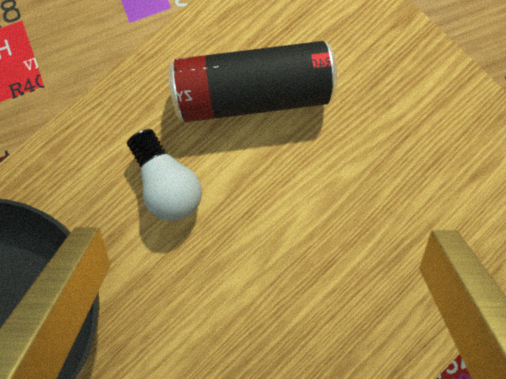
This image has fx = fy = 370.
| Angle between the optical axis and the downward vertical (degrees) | 5 |
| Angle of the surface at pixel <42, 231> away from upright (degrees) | 51 |
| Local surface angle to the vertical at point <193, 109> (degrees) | 33 |
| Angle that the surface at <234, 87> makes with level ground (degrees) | 26 |
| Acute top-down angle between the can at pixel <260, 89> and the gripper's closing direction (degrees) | 8 |
